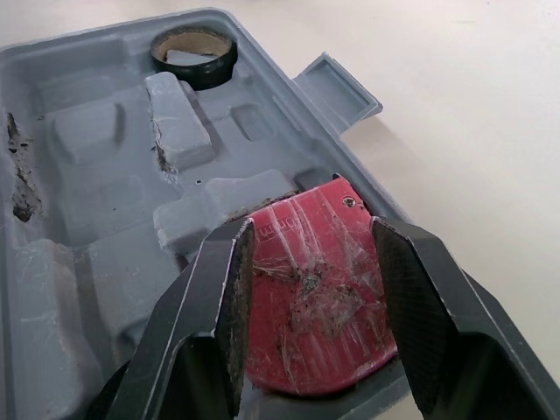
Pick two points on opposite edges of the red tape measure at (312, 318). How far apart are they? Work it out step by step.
True span ≈ 5.4 cm
Endpoints: (289, 198), (327, 394)
Span in pixels = sqrt((327 - 289)^2 + (394 - 198)^2) = 200 px
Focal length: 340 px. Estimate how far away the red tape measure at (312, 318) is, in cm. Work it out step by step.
Depth = focal length * true span / span in pixels = 340 * 5.4 / 200 = 9.2 cm
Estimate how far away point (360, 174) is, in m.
0.116
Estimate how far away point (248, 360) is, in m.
0.086
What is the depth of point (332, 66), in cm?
15.4
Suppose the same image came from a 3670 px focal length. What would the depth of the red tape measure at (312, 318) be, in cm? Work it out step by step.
Depth = focal length * true span / span in pixels = 3670 * 5.4 / 200 = 99.1 cm
